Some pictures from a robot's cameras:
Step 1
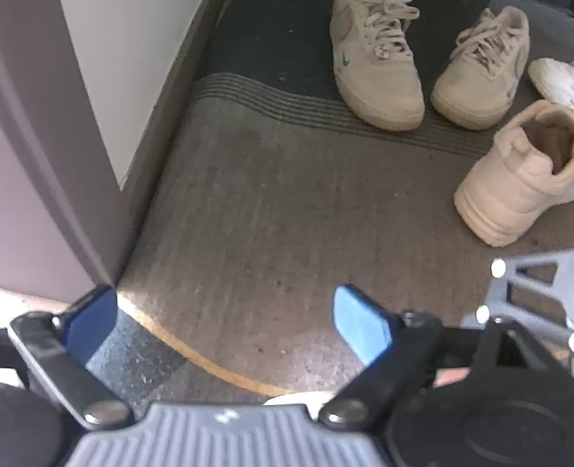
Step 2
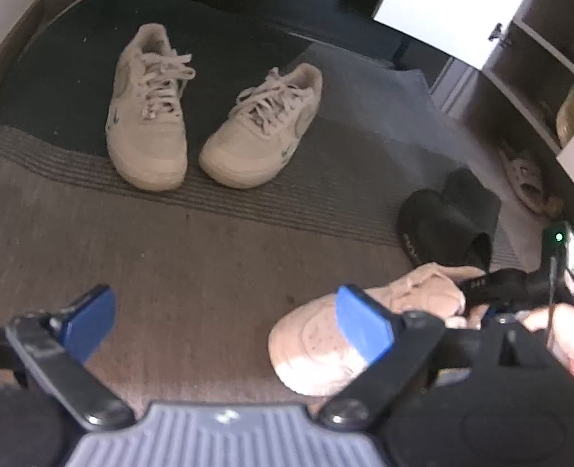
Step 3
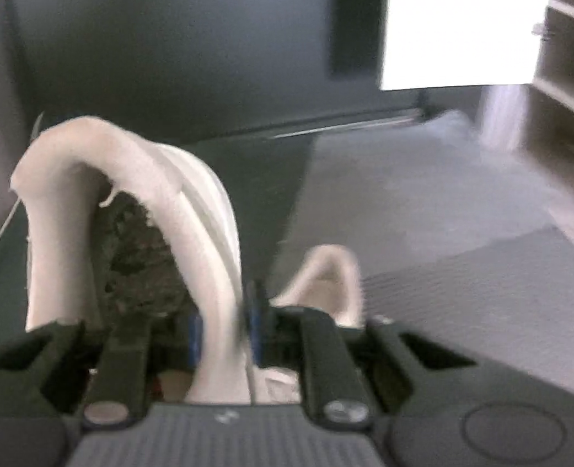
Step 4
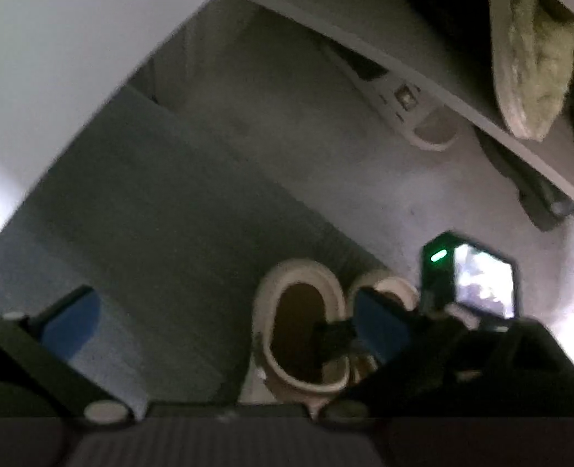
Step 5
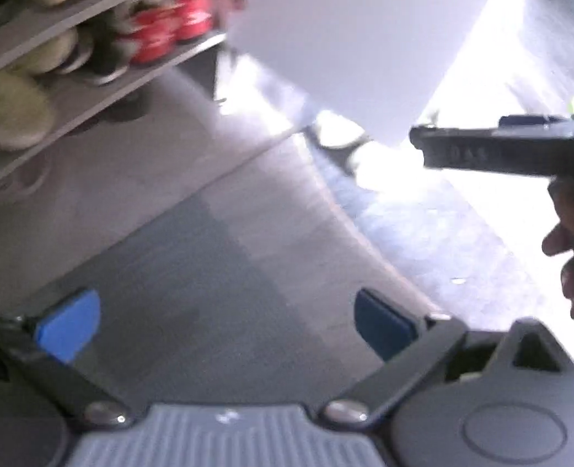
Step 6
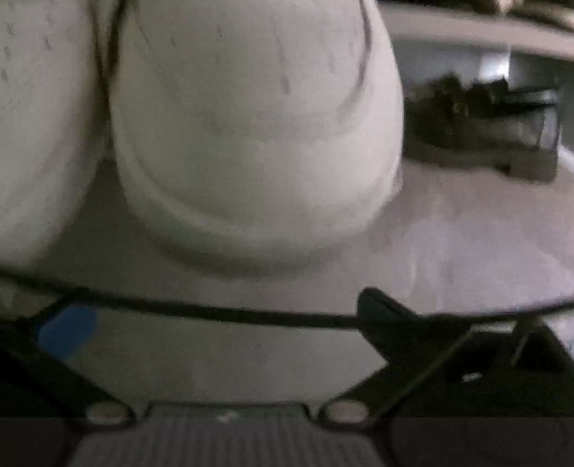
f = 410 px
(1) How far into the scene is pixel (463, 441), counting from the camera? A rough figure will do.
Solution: approximately 2 inches
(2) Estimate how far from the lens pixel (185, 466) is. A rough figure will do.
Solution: approximately 2 inches
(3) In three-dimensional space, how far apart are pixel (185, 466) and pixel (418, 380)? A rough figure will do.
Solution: approximately 2 inches
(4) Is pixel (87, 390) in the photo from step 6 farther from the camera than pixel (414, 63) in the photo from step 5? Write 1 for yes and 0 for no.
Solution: 0
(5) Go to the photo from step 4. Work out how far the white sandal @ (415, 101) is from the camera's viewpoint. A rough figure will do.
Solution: approximately 23 inches
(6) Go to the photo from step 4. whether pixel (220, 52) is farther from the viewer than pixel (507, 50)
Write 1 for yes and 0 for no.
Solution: 1
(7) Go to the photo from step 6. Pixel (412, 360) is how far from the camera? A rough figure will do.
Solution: approximately 3 inches
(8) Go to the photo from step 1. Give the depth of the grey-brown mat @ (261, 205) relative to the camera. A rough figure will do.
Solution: approximately 15 inches
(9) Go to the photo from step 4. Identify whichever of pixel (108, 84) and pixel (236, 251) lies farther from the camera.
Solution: pixel (236, 251)
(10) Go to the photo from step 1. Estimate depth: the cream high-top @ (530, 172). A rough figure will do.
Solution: approximately 13 inches
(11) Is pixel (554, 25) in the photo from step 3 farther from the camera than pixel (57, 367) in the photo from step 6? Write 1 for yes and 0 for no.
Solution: 1
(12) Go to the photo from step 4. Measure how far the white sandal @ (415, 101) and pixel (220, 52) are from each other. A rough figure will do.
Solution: approximately 12 inches
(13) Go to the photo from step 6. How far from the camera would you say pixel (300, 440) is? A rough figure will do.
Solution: approximately 2 inches
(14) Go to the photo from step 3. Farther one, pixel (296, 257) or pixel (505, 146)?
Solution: pixel (505, 146)
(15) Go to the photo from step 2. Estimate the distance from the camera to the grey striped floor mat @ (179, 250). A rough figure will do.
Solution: approximately 18 inches
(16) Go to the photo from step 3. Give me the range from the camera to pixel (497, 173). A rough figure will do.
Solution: approximately 31 inches
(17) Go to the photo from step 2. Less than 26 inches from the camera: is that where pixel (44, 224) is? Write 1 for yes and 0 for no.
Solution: 1
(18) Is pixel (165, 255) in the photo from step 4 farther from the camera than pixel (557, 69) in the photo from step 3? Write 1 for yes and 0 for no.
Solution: 0
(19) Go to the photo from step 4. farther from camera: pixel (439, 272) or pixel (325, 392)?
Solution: pixel (325, 392)
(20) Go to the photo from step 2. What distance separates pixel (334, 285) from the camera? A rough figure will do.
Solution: approximately 20 inches
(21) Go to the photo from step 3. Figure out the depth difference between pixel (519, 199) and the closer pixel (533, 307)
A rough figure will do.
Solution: approximately 7 inches
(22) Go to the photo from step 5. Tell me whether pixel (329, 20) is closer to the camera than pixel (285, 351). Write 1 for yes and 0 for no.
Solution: 1
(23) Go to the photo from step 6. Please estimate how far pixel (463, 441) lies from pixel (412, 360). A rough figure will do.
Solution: approximately 1 inch
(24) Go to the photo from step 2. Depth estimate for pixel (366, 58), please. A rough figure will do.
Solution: approximately 44 inches
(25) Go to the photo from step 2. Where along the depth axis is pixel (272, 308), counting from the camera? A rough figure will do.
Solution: approximately 18 inches
